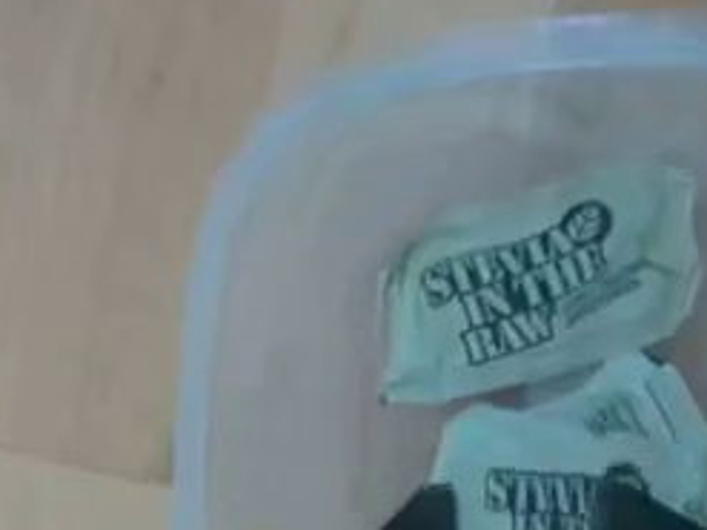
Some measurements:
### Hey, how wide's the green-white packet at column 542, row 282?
28 mm

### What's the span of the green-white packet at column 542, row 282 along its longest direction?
50 mm

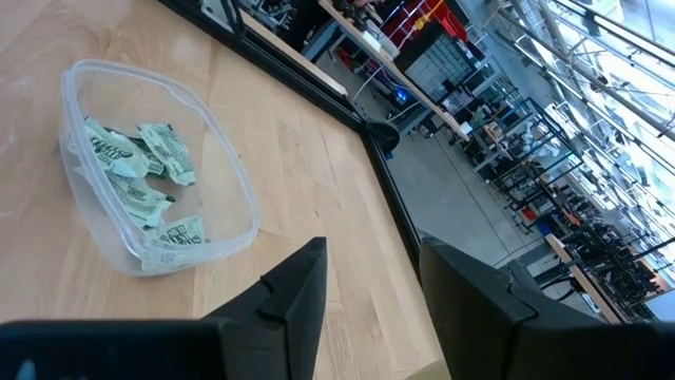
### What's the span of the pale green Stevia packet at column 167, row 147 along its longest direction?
57 mm

